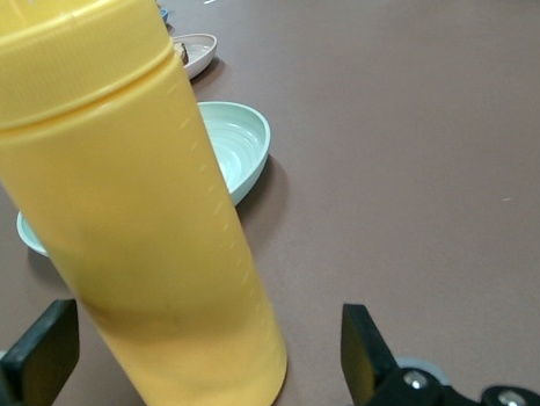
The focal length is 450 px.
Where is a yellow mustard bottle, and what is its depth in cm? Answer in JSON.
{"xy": [67, 84], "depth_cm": 9.9}
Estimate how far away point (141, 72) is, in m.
0.109
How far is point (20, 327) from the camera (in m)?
0.266
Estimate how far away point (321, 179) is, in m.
0.311
